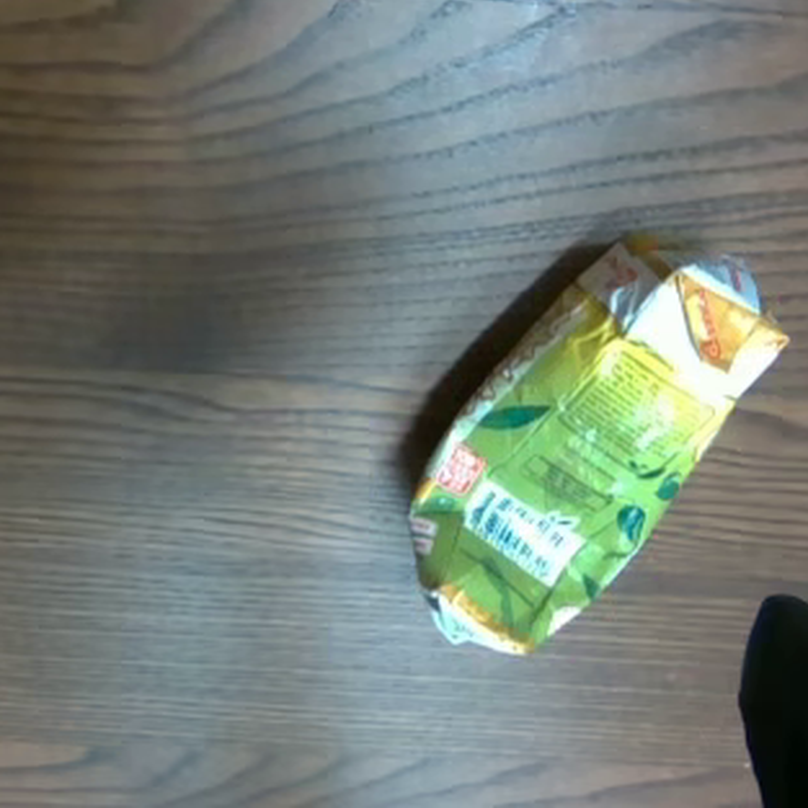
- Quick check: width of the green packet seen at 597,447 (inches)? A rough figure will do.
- 3 inches
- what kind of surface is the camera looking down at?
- A brown-grey surface with a wavy wood grain.
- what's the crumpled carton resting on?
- It's lying on the wood-grain surface.
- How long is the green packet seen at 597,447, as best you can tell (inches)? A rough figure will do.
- 6 inches
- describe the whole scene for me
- A crumpled green and yellow carton with leaf pictures and a barcode lies right of centre on a wood-grain surface. A dark shape, probably part of the gripper, pokes in at the lower right edge. The left side of the view is empty.
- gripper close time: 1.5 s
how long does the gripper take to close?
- 1.5 s
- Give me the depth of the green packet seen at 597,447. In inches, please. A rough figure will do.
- 10 inches
